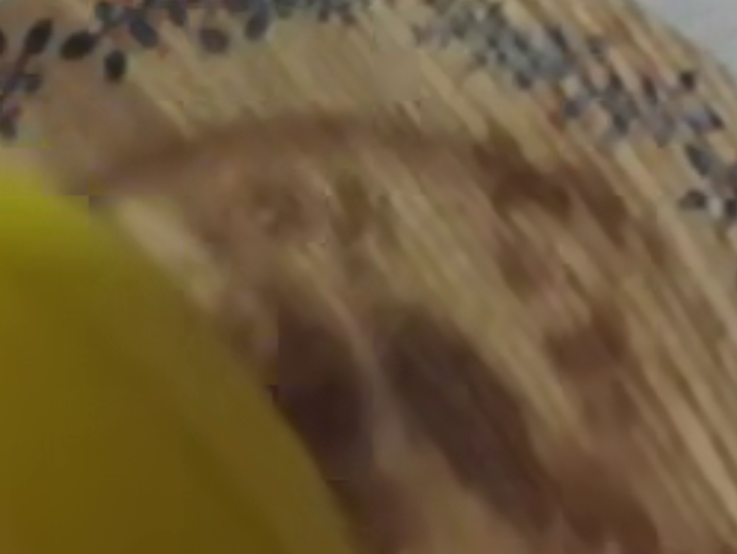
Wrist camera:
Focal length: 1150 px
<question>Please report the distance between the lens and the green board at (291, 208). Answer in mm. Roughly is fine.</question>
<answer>no green board in view</answer>
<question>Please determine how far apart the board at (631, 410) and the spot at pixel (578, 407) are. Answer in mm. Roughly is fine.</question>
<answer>14</answer>
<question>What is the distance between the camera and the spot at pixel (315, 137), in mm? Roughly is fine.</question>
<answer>279</answer>
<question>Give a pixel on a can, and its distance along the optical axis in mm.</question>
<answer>no can in view</answer>
